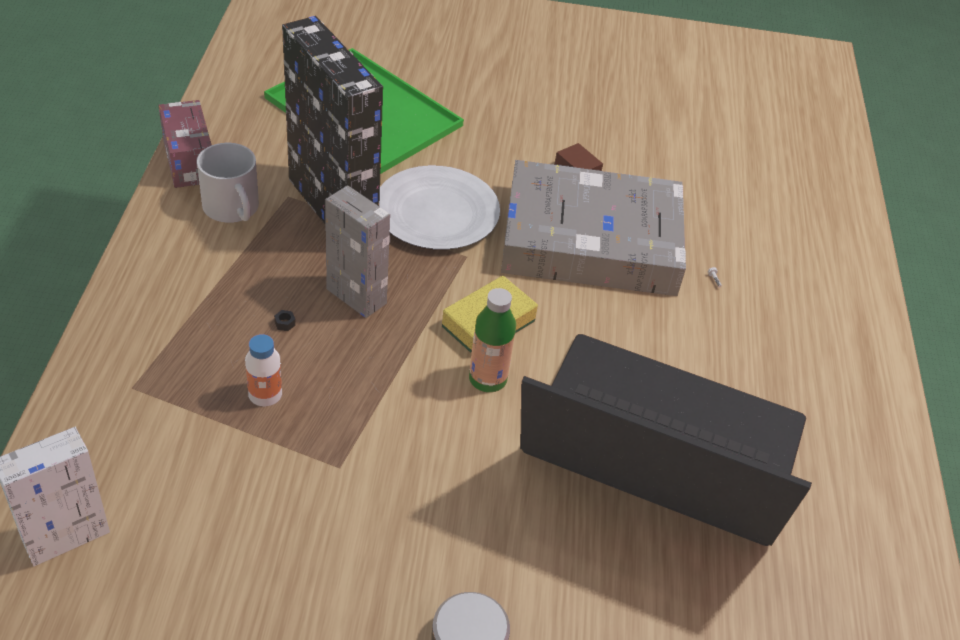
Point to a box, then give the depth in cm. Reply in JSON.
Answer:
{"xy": [330, 116], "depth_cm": 154.1}

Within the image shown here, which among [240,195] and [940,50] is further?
[940,50]

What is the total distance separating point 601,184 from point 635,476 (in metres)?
0.547

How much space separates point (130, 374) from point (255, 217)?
13.41 inches

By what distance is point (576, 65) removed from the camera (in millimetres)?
2059

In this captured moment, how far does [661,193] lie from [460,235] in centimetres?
31.6

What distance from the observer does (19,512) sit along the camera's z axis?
1205 millimetres

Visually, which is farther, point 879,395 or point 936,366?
point 936,366

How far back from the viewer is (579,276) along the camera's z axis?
1.660 meters

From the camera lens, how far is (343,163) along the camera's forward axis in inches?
61.49

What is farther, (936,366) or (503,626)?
(936,366)

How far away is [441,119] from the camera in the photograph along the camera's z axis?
190.8cm

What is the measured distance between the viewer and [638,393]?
4.982 feet

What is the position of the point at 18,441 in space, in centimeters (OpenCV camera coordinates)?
(-56.6, 14.9, 139.3)

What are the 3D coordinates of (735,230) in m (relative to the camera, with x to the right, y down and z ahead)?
(0.401, -0.141, 1.784)

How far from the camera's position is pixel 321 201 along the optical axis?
1.685m

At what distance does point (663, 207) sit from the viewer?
1.717 metres

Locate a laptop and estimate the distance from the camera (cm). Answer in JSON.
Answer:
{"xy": [663, 452], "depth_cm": 127.1}

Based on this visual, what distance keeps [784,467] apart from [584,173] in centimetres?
56.2
